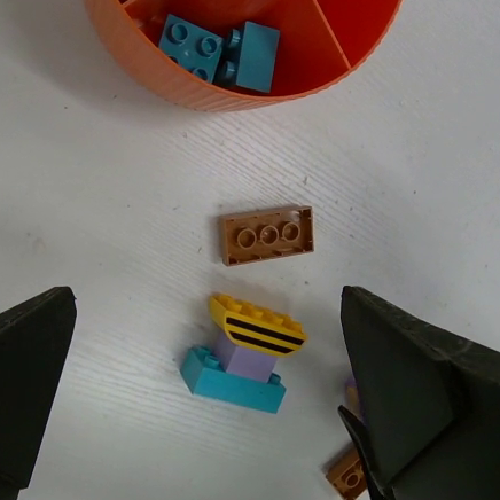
- Would the gripper have to move left or right to meet the orange bowl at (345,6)?
= right
- Lateral offset, tool tip to the teal brick at (202,372)? Answer in m.
= 0.006 to the left
- Along the approach vector, what's the offset from the TCP to the teal brick at (202,372)? Answer in m. Digits only.
= 0.033
- Give the along-axis distance from the fingertip plane to the orange bowl. Answer in m. Digits only.
= 0.157
